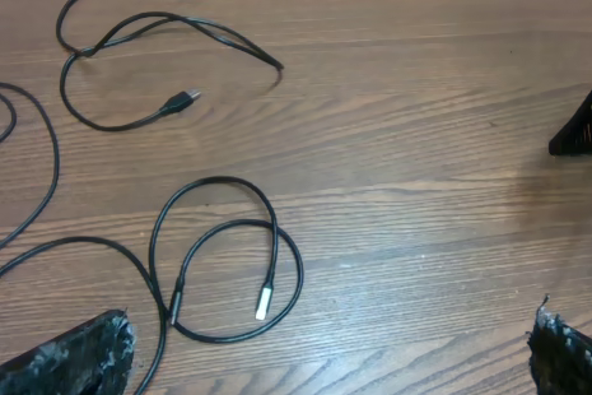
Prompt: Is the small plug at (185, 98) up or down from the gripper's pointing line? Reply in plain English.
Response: Shift down.

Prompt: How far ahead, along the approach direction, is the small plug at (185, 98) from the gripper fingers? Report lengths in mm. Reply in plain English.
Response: 385 mm along the approach axis.

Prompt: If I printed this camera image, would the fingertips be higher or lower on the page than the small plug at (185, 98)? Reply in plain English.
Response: In the camera image, the fingertips appear lower than the small plug at (185, 98).

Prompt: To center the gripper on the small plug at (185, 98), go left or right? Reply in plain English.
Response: The answer is left.

